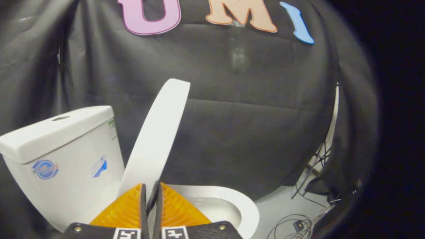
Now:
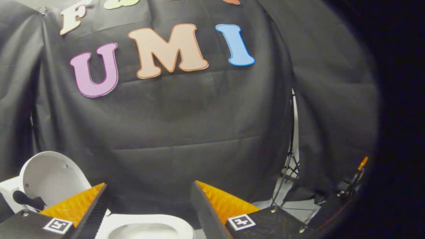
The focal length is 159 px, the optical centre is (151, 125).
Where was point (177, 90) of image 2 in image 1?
[245, 45]
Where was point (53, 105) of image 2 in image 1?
[90, 43]
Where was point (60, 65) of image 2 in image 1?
[104, 4]
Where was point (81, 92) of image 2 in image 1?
[129, 29]
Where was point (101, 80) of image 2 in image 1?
[157, 18]
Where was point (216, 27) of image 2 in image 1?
[280, 3]
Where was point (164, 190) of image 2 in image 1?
[212, 155]
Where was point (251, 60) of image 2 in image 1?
[311, 40]
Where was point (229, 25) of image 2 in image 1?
[291, 6]
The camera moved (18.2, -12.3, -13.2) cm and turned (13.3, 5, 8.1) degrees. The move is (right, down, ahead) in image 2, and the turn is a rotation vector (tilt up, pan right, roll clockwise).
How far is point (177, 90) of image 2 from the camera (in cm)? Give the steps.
In image 1: (245, 45)
Lens distortion: too large to triangulate
Depth ≈ 74.5 cm
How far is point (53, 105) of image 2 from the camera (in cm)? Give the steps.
In image 1: (90, 43)
Lens distortion: too large to triangulate
Depth ≈ 84.1 cm
